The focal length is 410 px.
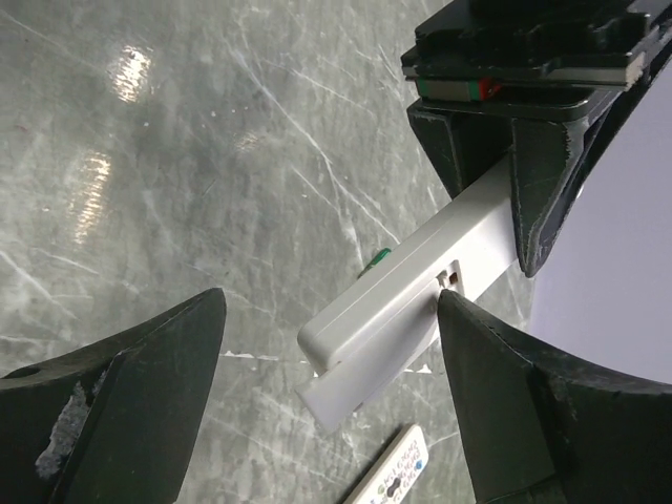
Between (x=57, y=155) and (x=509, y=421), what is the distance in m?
0.23

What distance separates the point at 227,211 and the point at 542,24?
0.21 m

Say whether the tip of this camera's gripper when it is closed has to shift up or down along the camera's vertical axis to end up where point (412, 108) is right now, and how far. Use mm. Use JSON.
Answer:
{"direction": "up", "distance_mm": 75}

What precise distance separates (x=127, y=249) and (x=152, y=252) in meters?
0.01

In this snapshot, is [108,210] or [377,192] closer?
[108,210]

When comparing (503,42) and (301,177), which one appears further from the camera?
(301,177)

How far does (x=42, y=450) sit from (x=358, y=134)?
13.18 inches

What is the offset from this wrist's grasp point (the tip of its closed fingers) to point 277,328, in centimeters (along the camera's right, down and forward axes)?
(-4.4, 3.9, 15.6)

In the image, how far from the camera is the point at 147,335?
0.327 feet

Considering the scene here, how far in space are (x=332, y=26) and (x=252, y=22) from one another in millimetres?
81

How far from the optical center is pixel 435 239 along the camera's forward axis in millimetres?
149

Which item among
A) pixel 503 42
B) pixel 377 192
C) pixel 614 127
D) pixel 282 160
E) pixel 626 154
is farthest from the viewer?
pixel 626 154

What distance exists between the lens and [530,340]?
97 mm

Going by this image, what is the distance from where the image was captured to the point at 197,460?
0.859 ft

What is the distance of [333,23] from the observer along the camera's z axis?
340mm

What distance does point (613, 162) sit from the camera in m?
0.67

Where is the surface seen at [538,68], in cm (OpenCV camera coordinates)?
(5.4, -5.0, 11.4)

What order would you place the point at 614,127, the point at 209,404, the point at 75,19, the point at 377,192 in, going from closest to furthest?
the point at 614,127
the point at 75,19
the point at 209,404
the point at 377,192

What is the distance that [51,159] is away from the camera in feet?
0.67

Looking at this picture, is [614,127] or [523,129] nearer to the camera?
[523,129]

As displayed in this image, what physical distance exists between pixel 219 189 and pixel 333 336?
17.2 centimetres

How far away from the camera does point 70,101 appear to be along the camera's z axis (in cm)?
20.9

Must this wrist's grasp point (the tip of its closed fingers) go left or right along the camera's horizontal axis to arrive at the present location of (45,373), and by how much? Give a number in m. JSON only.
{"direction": "left", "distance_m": 0.051}

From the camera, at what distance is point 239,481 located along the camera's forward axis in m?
0.28

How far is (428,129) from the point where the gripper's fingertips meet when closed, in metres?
0.08

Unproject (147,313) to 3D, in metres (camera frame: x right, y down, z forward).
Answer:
(-0.114, 0.037, 0.238)

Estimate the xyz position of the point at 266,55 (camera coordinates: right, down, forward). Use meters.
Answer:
(-0.056, -0.139, 0.294)
